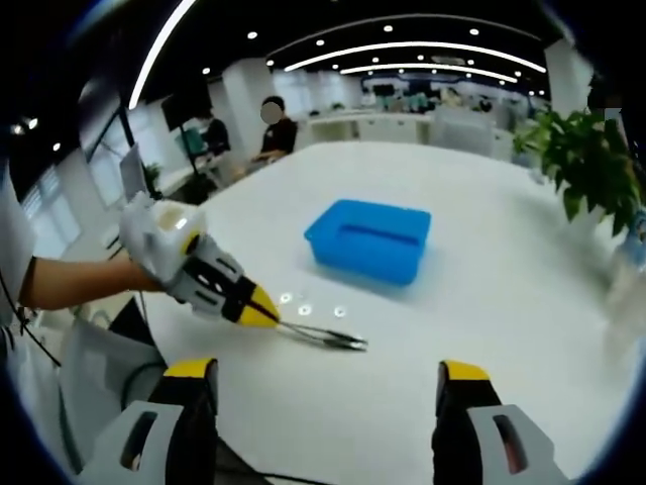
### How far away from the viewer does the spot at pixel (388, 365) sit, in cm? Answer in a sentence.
The spot at pixel (388, 365) appears at a camera distance of 20.1 cm.

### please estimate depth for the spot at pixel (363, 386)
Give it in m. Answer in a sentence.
Looking through the camera, the spot at pixel (363, 386) is about 0.189 m away.

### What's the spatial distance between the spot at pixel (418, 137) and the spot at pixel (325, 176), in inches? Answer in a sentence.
The Euclidean distance from the spot at pixel (418, 137) to the spot at pixel (325, 176) measures 80.5 in.

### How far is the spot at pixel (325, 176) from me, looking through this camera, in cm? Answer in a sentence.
From the lens, the spot at pixel (325, 176) is about 64.7 cm away.

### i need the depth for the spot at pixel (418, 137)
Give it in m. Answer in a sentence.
The camera is separated from the spot at pixel (418, 137) by 2.008 m.

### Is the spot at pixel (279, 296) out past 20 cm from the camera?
yes

